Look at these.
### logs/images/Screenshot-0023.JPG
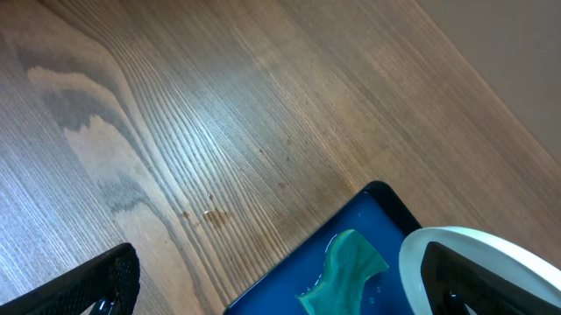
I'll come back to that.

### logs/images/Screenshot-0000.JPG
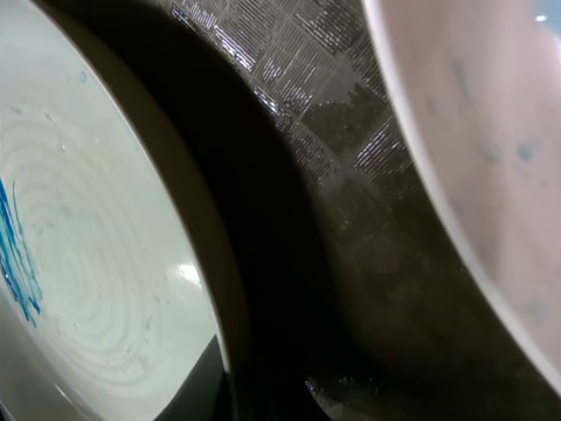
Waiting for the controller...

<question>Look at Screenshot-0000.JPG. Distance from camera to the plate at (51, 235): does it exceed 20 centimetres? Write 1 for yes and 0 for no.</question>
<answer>0</answer>
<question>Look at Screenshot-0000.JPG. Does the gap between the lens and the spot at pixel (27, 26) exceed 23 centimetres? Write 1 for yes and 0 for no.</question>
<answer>0</answer>
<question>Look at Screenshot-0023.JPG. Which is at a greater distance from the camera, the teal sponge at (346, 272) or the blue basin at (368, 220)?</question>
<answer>It would be the blue basin.</answer>
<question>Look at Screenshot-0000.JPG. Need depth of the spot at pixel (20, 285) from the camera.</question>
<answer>Estimated at 15.0 centimetres.</answer>
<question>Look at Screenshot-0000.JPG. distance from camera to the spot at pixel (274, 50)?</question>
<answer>It's about 7.1 centimetres away.</answer>
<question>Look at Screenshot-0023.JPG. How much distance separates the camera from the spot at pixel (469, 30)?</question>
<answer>I'd estimate 51.8 centimetres.</answer>
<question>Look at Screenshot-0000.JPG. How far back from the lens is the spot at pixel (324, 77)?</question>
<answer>Looks like 6.8 centimetres.</answer>
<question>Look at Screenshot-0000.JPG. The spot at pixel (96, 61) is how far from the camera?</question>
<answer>Roughly 7.9 centimetres.</answer>
